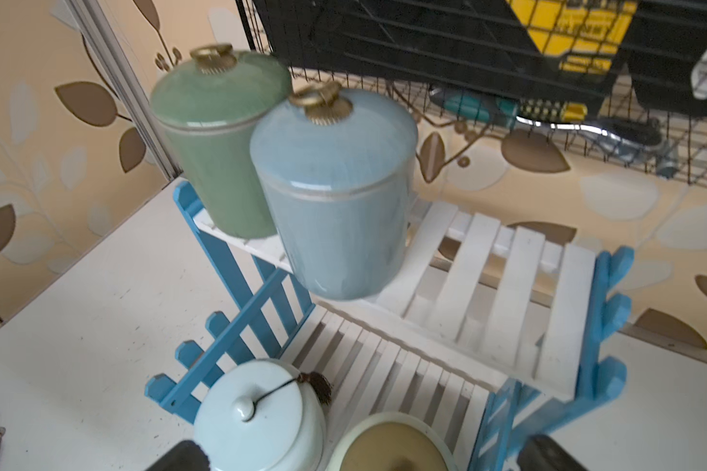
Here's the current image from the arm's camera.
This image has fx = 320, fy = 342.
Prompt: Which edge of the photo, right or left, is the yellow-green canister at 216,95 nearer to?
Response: left

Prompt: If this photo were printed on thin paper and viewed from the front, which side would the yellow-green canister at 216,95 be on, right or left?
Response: left

